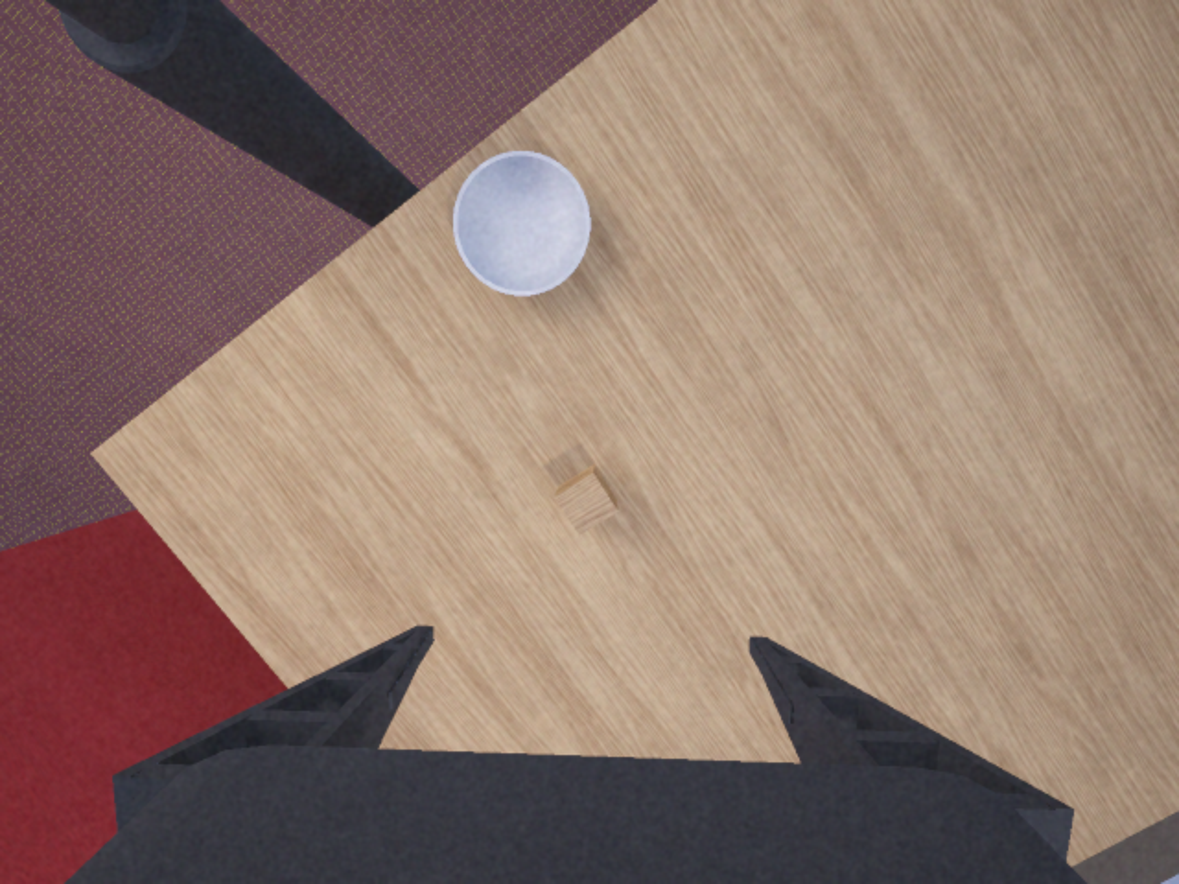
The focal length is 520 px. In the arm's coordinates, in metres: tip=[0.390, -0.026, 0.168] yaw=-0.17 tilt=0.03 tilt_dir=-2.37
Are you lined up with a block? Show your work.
Block: pixel (586, 500)
Spot straight below the gripper: (599, 460)
Gap right in the picture ≈ -0.009 m
Gap up in the picture ≈ -0.023 m
Picture right, in the arm's axes = (cos(yaw), sin(yaw)) = (cos(-0.17), sin(-0.17)) = (0.986, -0.169)
Picture up, in the arm's axes = (-sin(yaw), cos(yaw)) = (0.169, 0.986)
Move = gap right * picture right + gap up * picture up = -0.009 * (0.986, -0.169) + (-0.023) * (0.169, 0.986) = (-0.013, -0.021) m
Goal = tip + move = (0.390, -0.026) + (-0.013, -0.021) = (0.377, -0.047) m
Distance to move = sqrt((-0.013)^2 + (-0.021)^2) = 0.025 m
Lined up (within 0.02 m)? 0.025 >= 0.02, so no
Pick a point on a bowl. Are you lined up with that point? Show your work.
Bowl: pixel (522, 223)
Spot straight below the gripper: (599, 460)
Gap right in the picture ≈ -0.062 m
Gap up in the picture ≈ 0.173 m
Picture right, in the arm's axes = (cos(yaw), sin(yaw)) = (cos(-0.17), sin(-0.17)) = (0.986, -0.169)
Picture up, in the arm's axes = (-sin(yaw), cos(yaw)) = (0.169, 0.986)
Move = gap right * picture right + gap up * picture up = -0.062 * (0.986, -0.169) + 0.173 * (0.169, 0.986) = (-0.032, 0.181) m
Goal = tip + move = (0.390, -0.026) + (-0.032, 0.181) = (0.358, 0.155) m
Distance to move = sqrt((-0.032)^2 + 0.181^2) = 0.184 m
Lined up (within 0.02 m)? 0.184 >= 0.02, so no
